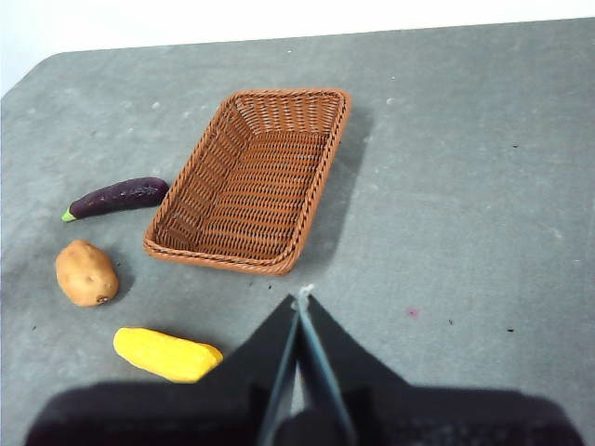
Sideways, where's the potato at 86,271 compared to the fingertips?
0.250 m to the left.

Would the gripper still be short of the potato at 86,271 after advancing 0.4 m in the direction it points?
No.

Does the basket at 321,171 lie closer than 0.7 m to the tips of the claw?
Yes.

